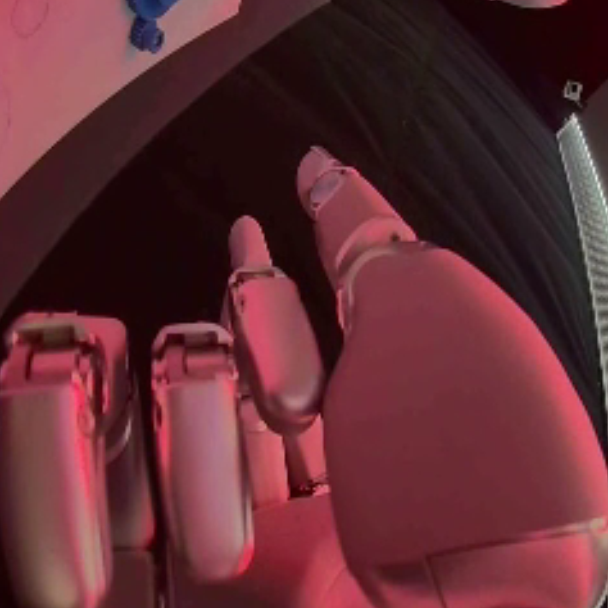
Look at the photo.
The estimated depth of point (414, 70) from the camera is 1.28 m.
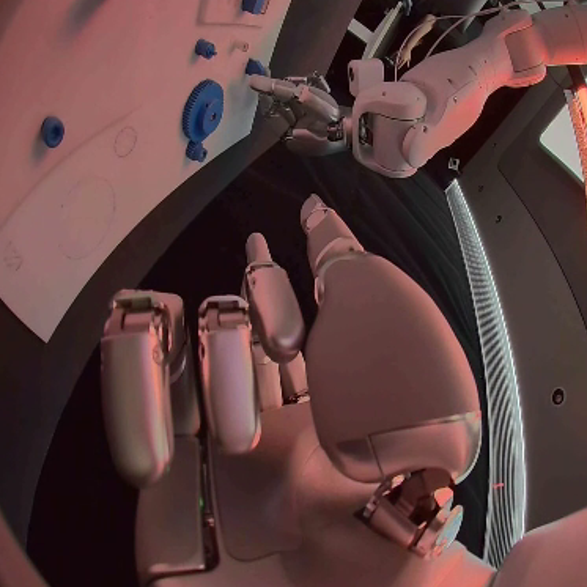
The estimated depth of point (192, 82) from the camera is 0.16 m.
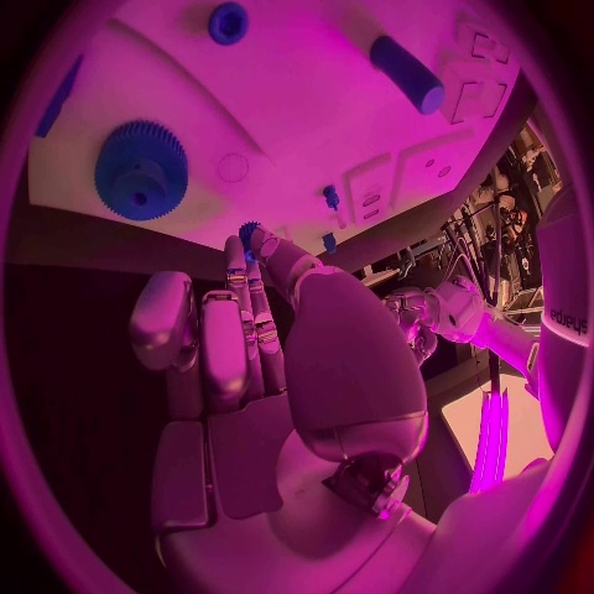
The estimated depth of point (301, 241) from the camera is 0.25 m.
